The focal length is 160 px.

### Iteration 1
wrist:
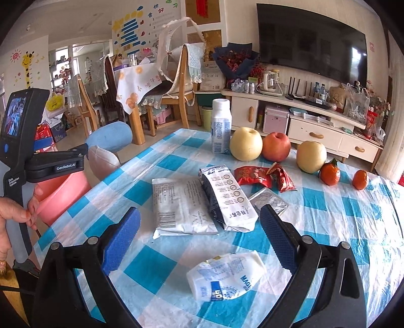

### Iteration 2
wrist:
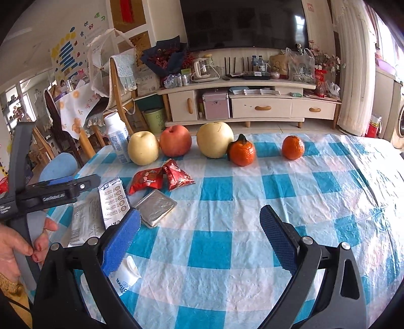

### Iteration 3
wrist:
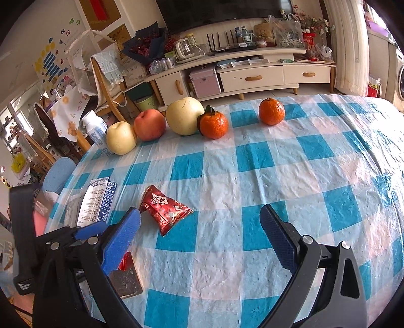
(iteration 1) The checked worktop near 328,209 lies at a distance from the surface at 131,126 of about 1.53 metres.
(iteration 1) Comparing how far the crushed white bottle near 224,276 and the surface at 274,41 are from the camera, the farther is the surface at 274,41.
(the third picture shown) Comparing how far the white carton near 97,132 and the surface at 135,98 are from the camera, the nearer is the white carton near 97,132.
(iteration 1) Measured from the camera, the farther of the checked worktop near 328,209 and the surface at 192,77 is the surface at 192,77.
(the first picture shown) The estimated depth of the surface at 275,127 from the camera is 1.19 metres.
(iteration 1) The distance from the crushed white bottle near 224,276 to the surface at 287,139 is 0.32 metres.
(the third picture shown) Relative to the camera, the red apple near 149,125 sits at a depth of 0.32 metres.
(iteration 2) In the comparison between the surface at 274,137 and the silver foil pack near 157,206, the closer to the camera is the silver foil pack near 157,206.
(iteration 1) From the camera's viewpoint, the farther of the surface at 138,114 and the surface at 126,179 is the surface at 138,114.
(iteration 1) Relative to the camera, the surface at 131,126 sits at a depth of 1.36 metres.
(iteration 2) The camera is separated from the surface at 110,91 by 1.04 metres.
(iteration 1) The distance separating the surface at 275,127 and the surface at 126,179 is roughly 1.24 metres.
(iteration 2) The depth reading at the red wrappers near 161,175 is 0.30 metres.
